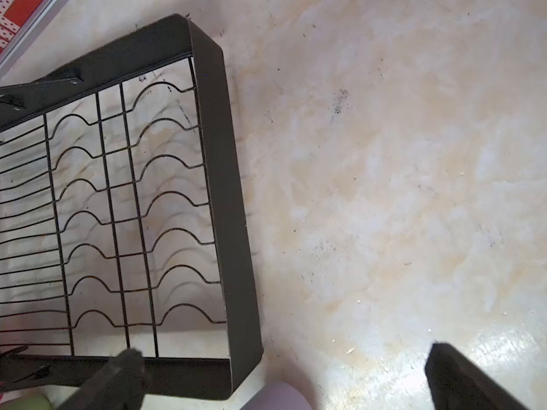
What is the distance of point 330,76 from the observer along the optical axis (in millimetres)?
266

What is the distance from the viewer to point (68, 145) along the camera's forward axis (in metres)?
0.366

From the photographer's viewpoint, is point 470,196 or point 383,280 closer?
point 470,196

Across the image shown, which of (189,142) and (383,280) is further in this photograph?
(189,142)

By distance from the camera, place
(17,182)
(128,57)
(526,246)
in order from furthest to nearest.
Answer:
(17,182), (128,57), (526,246)

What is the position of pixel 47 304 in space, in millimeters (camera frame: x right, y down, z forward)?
(-293, 120, 395)

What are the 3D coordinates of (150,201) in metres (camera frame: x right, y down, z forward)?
(-0.131, -0.004, 0.322)

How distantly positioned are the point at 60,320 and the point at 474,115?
0.501m

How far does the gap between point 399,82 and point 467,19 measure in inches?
2.52

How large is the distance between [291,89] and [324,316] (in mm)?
199

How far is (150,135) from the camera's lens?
0.322m

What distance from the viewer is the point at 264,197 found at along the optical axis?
0.288 metres

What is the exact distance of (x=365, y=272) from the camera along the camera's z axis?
0.839ft

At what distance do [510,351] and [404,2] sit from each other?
272 millimetres

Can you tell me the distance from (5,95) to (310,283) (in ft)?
1.198

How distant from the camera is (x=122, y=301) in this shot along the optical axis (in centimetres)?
34.1

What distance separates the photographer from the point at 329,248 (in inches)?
10.50

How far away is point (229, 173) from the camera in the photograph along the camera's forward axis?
0.267 metres

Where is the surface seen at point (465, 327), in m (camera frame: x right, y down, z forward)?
(0.152, 0.090, 0.228)

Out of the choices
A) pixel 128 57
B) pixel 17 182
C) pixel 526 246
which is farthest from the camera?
pixel 17 182

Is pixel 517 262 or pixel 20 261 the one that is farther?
pixel 20 261

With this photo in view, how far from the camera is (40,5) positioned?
44.4 centimetres

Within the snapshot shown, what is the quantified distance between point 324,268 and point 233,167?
0.120 meters
